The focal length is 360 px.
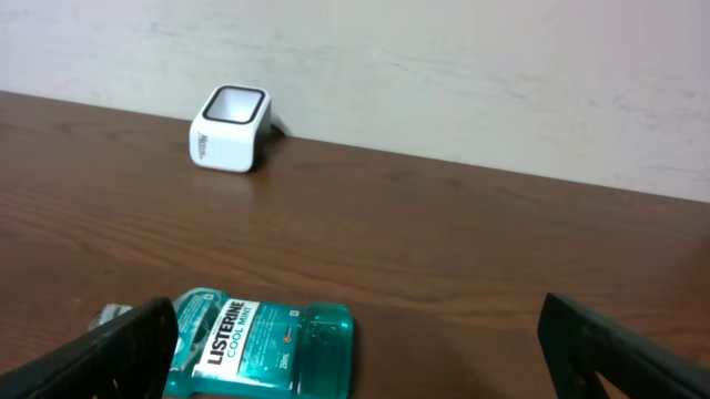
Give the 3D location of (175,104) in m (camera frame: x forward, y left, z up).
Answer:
(0.615, 0.302, 0.160)

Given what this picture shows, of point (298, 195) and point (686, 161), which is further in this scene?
point (686, 161)

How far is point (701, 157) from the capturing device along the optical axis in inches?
20.98

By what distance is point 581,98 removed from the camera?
1.688ft

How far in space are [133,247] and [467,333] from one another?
1.035 ft

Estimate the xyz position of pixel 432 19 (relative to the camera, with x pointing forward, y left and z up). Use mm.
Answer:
(494, -111, 247)

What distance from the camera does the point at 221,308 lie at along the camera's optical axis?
0.248 meters

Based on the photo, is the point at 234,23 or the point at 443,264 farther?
the point at 234,23

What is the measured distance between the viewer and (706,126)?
513 mm

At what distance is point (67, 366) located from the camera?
6.2 cm

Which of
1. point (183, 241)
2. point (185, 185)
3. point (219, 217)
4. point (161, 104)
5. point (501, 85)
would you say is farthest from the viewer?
point (161, 104)

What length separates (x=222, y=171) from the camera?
0.483 metres

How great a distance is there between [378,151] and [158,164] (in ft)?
1.077

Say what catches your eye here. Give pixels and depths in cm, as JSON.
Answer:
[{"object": "plain off-white wall", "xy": [466, 67], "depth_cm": 51.6}, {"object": "counter", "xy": [466, 222], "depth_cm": 44.4}, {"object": "scanner", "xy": [231, 126], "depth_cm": 46.1}, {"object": "bottle", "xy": [266, 344], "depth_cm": 22.8}]

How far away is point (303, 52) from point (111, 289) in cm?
40.4

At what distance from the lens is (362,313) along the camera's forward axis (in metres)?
0.306

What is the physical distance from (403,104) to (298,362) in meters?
0.432

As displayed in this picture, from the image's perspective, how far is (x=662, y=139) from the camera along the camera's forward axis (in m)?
0.527
